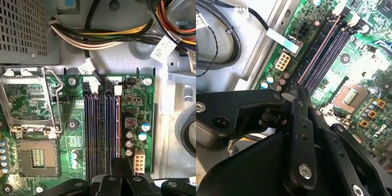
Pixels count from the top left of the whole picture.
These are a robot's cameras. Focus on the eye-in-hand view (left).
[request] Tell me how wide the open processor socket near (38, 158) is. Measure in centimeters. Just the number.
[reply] 3.9
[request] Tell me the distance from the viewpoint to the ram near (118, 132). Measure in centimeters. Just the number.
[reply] 19.5
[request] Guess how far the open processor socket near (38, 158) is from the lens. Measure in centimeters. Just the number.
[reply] 21.6
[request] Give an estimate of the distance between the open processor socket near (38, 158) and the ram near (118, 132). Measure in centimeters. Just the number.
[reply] 9.1
